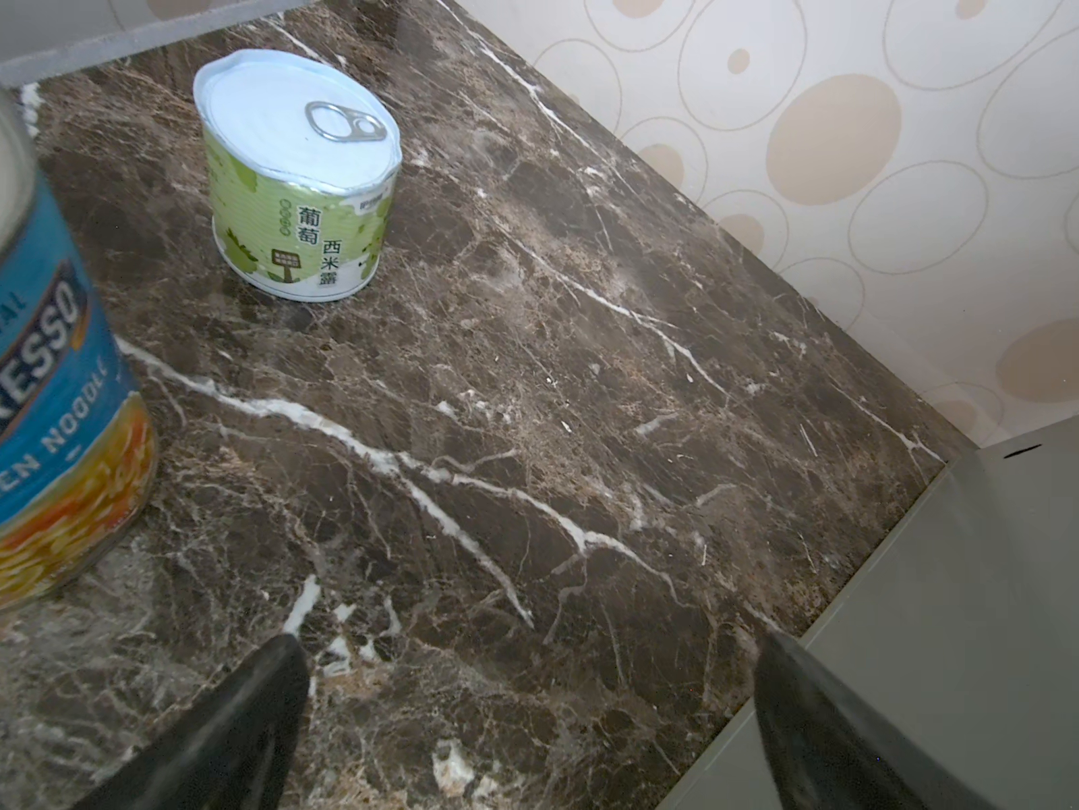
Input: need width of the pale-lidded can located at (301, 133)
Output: 7.4 cm
